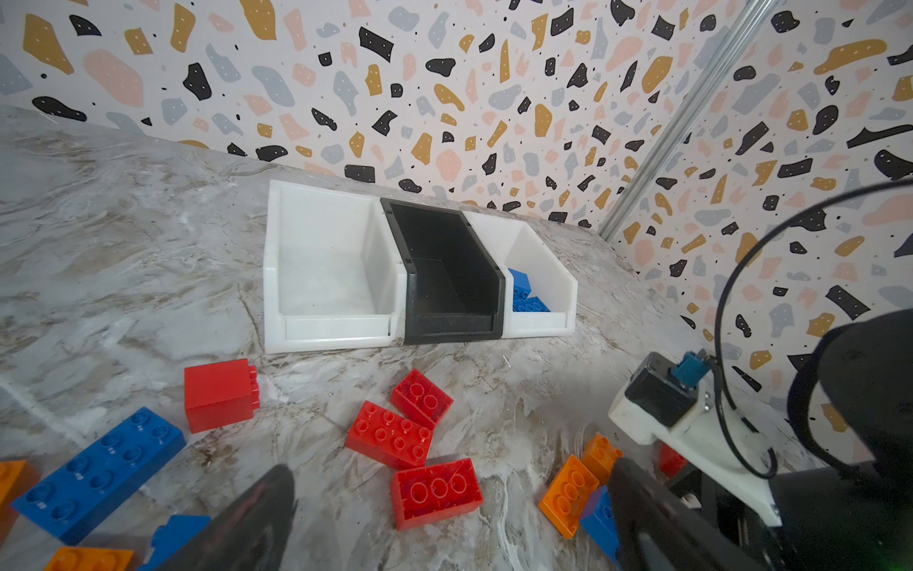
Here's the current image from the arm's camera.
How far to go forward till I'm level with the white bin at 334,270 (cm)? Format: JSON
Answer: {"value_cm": 30.8}
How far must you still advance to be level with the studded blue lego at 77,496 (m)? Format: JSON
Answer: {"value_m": 0.053}
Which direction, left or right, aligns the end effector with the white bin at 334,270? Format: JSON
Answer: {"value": "left"}
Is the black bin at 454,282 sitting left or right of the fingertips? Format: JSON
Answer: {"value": "right"}
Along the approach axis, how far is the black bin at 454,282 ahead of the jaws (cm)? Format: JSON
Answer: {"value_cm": 35.5}
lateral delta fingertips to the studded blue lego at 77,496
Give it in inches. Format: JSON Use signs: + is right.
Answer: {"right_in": -8.1}
